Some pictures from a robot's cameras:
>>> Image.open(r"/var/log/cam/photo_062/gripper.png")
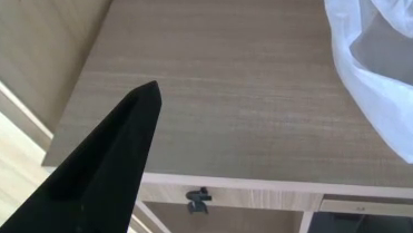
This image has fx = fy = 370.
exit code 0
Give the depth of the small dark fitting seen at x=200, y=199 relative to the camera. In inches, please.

16.9 inches.

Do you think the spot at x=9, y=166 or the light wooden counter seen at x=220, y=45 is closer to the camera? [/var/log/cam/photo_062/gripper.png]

The light wooden counter seen at x=220, y=45.

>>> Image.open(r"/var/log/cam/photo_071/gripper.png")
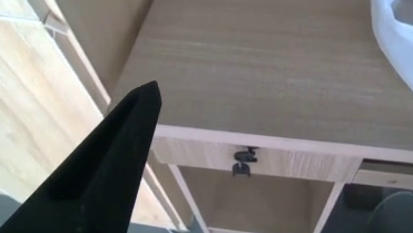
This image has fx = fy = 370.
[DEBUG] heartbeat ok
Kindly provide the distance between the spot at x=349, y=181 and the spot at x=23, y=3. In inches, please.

17.6 inches.

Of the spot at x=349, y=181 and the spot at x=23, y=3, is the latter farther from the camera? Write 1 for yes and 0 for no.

0

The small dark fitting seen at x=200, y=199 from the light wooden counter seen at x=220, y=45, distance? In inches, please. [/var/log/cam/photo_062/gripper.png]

7.7 inches.

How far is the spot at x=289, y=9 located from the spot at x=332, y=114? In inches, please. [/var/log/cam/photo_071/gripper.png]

7.2 inches.

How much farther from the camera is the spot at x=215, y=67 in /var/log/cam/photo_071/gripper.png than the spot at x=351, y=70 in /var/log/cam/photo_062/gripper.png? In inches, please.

6.3 inches.

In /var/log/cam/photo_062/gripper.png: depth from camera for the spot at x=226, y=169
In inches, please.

15.1 inches.

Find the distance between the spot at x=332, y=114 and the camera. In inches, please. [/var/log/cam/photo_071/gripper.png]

16.1 inches.

